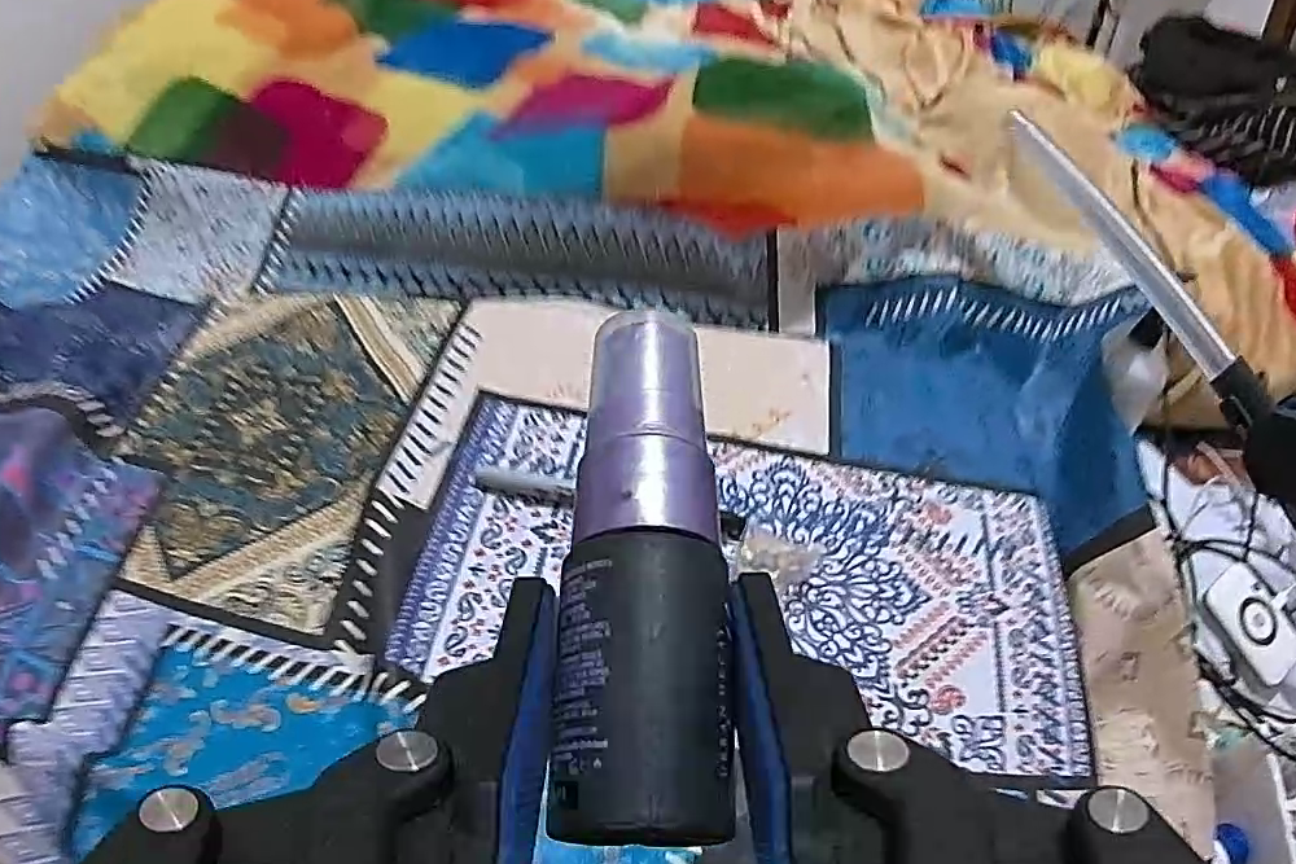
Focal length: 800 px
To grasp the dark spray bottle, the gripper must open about 2.4 cm.
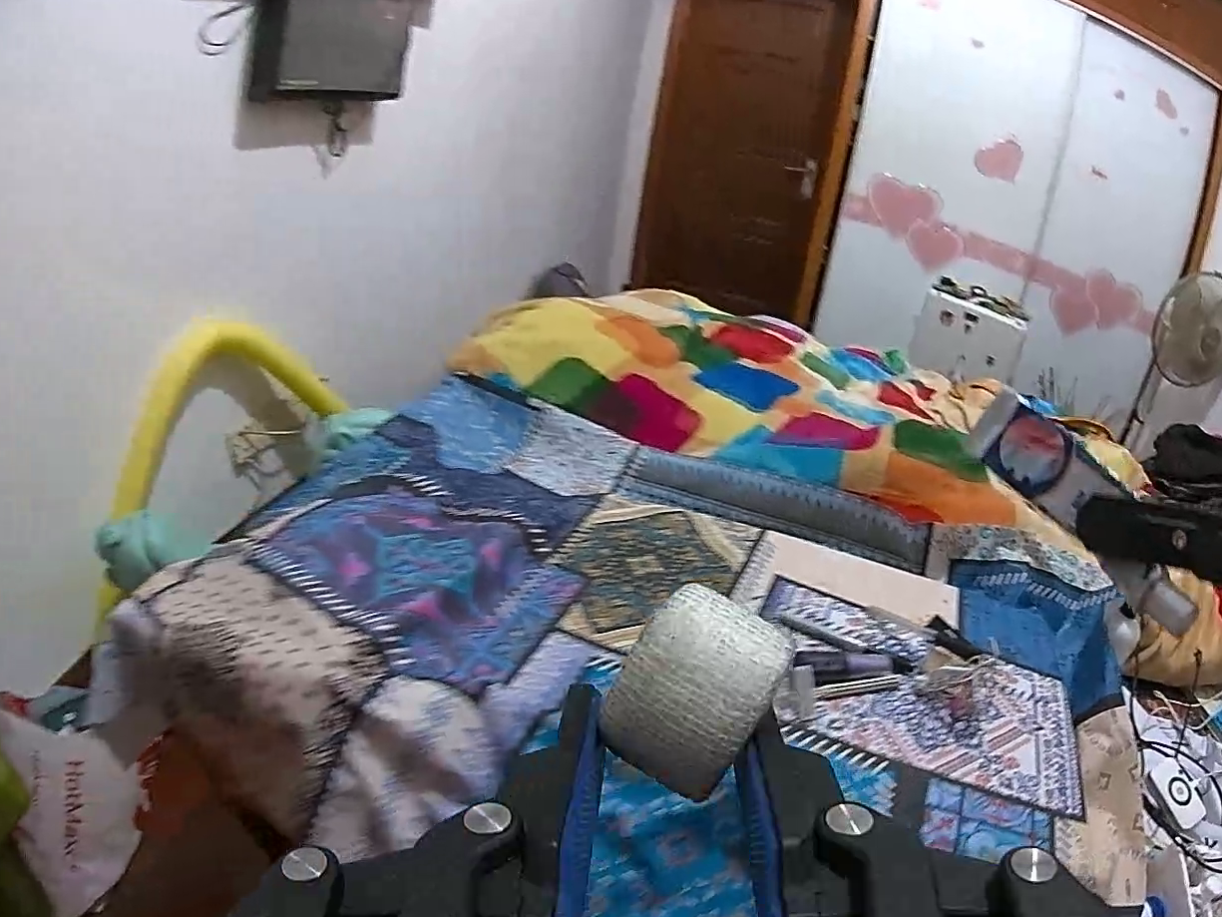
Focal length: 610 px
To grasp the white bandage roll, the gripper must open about 2.4 cm.
